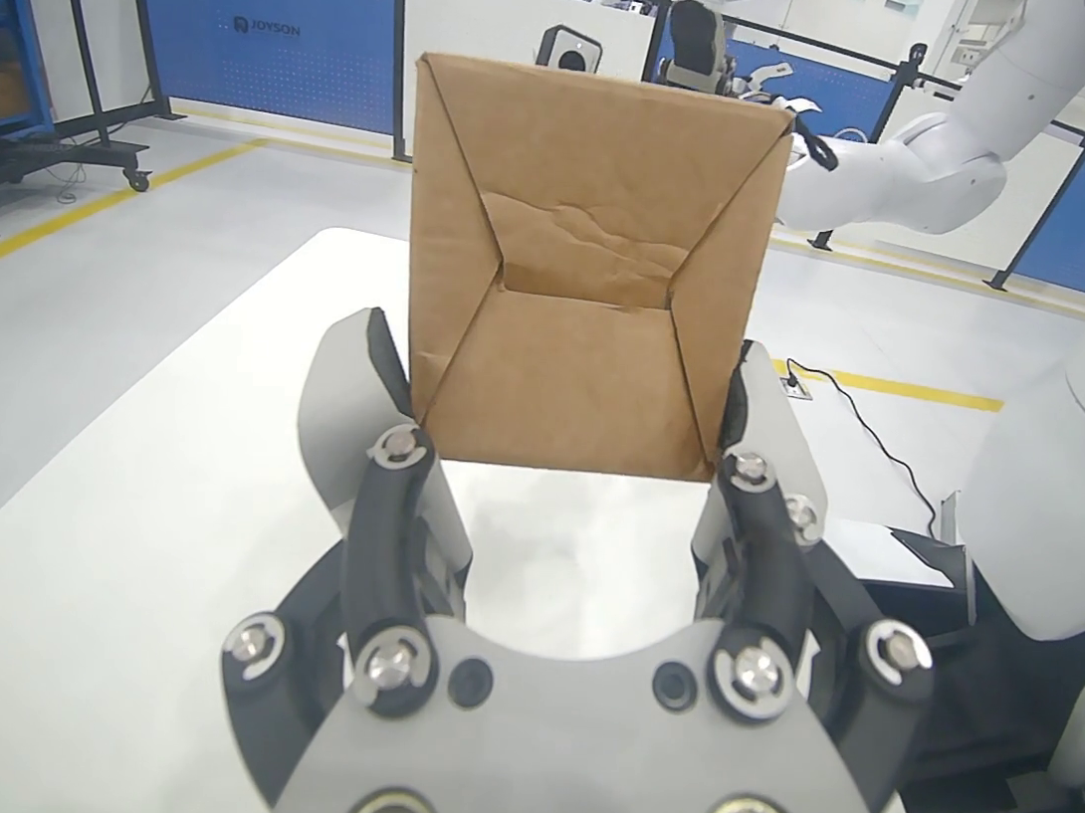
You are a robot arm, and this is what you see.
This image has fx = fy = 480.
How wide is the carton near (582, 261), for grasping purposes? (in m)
0.077 m
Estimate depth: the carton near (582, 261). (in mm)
104 mm
